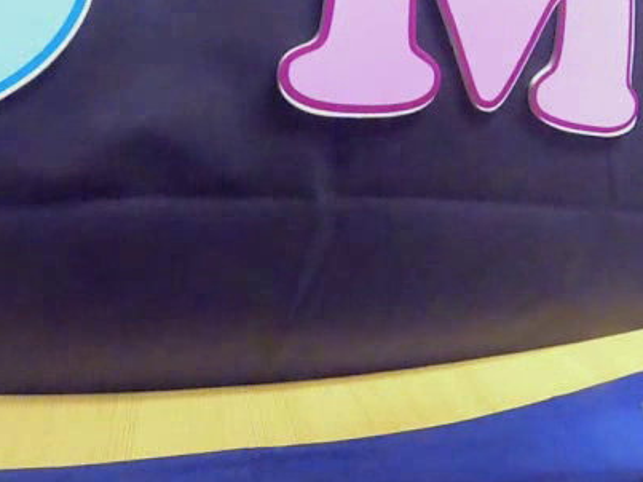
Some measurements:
the black cloth wall at 158,265 depth estimate	0.354 metres
camera-to-pixel 568,138 distance	0.400 metres
pixel 203,128/pixel 125,342 closer to camera	pixel 203,128
depth of pixel 559,160	0.411 metres
lens-to-pixel 267,230 distance	0.366 metres
pixel 370,221 z-depth	0.388 metres
